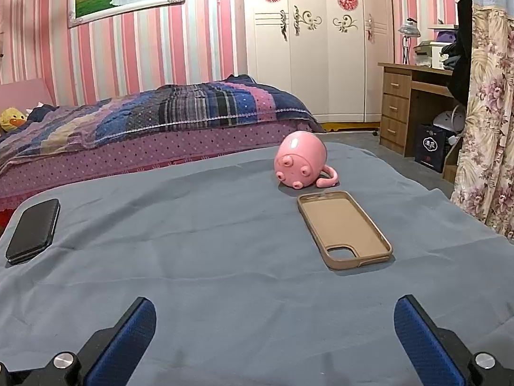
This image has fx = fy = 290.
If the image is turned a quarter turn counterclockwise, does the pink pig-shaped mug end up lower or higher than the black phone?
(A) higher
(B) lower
A
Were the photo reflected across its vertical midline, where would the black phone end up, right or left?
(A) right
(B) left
A
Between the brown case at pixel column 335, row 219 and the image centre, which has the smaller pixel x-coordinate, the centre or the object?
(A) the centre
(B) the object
A
